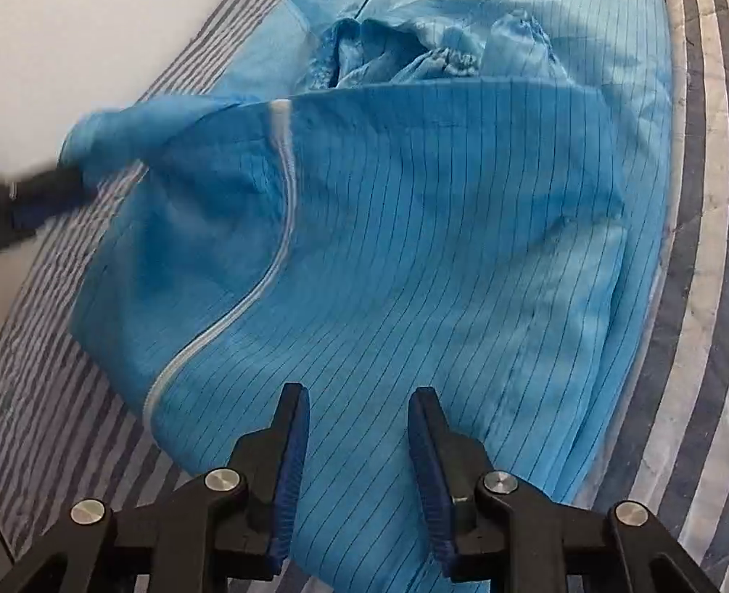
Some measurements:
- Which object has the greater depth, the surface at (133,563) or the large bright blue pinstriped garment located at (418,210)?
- the large bright blue pinstriped garment located at (418,210)
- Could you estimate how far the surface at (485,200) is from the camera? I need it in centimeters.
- 14.8 centimeters
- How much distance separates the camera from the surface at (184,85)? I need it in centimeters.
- 40.7 centimeters
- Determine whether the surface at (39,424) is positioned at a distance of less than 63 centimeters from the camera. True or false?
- true
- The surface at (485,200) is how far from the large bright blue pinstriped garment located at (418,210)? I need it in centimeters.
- 2.5 centimeters
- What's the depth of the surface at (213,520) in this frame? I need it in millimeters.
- 69 millimeters
